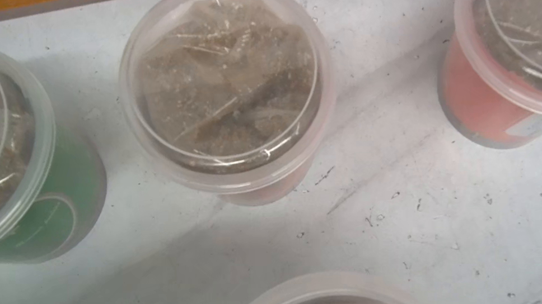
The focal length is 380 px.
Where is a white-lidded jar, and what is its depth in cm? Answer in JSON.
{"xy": [225, 67], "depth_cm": 13.4}
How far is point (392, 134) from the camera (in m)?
0.194
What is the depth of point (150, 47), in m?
0.136
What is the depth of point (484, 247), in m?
0.181
